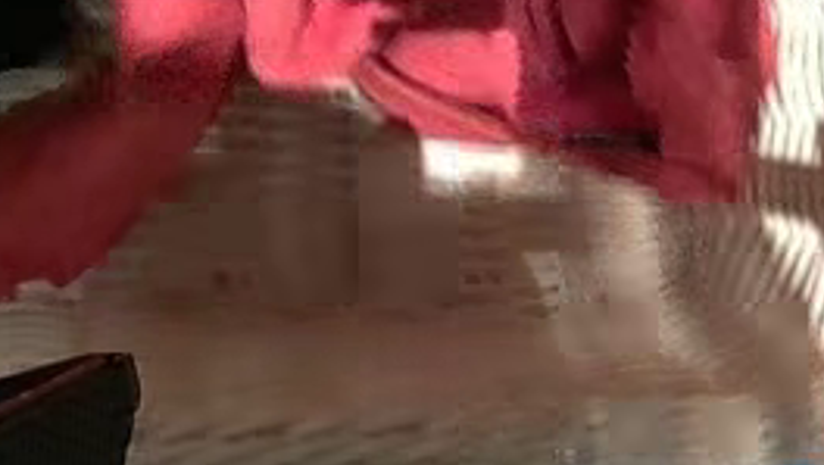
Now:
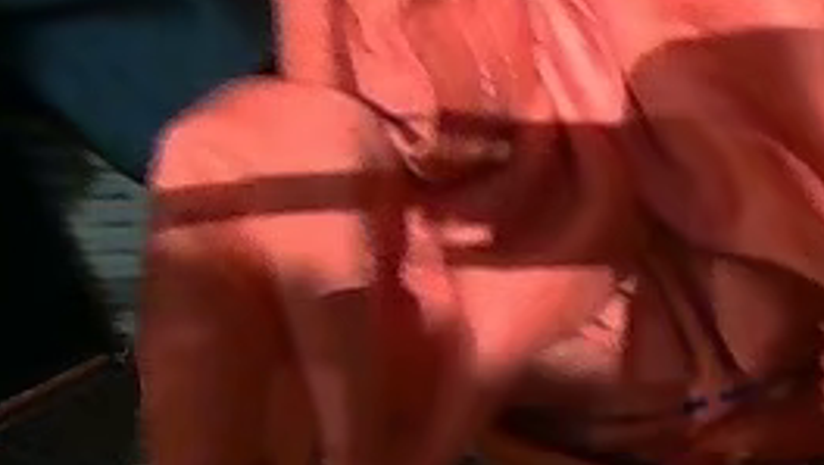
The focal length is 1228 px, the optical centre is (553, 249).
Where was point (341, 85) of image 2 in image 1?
out of view
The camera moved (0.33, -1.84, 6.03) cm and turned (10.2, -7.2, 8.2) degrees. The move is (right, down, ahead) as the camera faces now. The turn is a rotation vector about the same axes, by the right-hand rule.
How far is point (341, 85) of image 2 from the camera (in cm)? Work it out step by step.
In image 1: out of view, so can't triangulate
Depth ~ 17.0 cm
